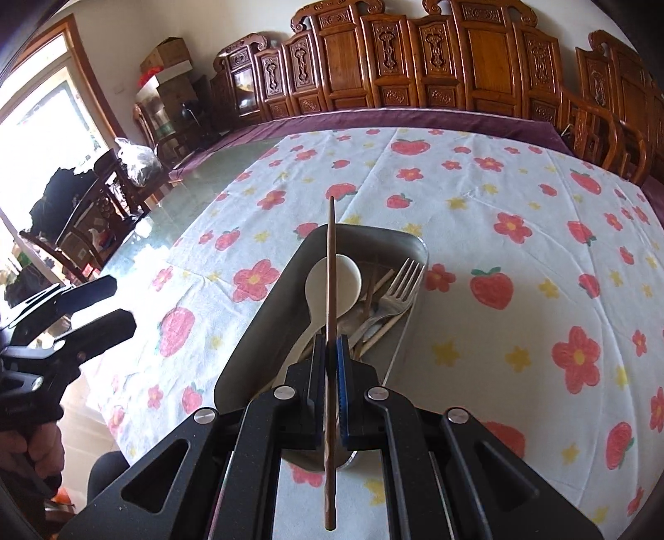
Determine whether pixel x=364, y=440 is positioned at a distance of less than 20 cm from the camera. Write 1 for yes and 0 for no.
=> 1
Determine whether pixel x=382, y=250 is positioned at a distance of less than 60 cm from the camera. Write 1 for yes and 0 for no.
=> 1
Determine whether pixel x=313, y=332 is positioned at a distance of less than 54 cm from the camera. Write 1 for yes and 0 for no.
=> 1
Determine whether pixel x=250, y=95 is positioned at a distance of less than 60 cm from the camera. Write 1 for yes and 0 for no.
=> 0
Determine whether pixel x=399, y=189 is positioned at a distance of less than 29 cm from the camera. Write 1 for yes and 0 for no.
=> 0
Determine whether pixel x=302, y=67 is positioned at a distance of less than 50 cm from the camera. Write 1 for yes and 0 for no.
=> 0
